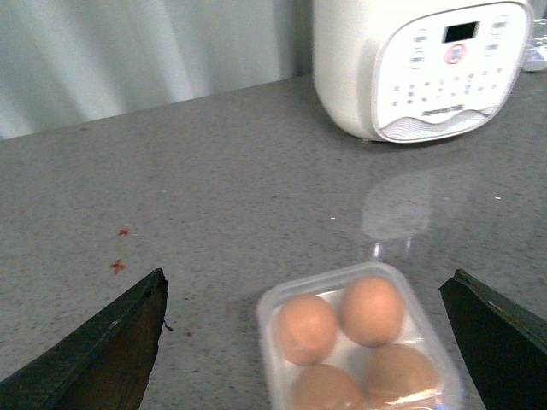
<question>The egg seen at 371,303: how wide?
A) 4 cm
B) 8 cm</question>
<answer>A</answer>
